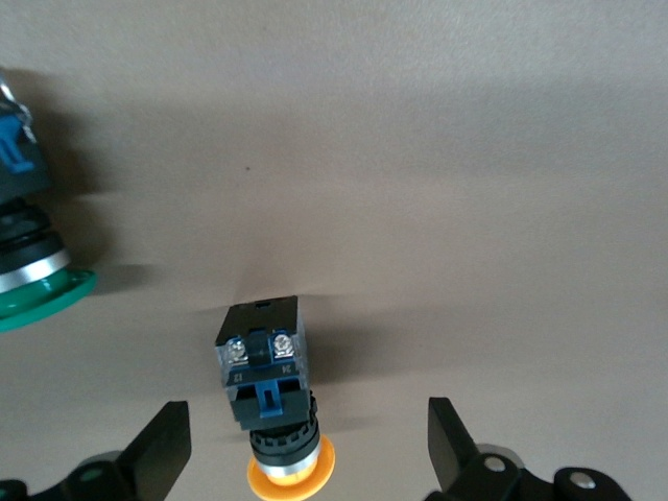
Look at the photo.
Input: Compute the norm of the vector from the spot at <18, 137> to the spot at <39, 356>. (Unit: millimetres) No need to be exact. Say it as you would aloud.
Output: ninety-five millimetres
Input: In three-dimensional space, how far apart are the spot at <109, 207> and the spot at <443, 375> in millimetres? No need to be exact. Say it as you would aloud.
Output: one hundred sixty-four millimetres
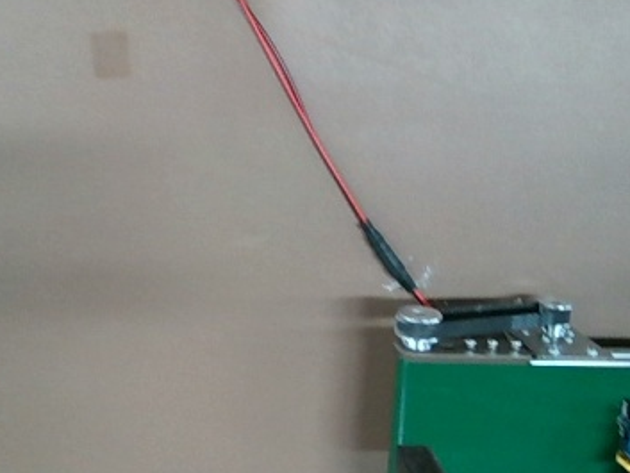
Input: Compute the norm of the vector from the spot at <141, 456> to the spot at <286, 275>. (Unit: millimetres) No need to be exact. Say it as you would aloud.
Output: one hundred seventy millimetres
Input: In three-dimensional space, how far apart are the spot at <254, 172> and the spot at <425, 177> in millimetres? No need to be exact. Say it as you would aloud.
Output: one hundred sixteen millimetres
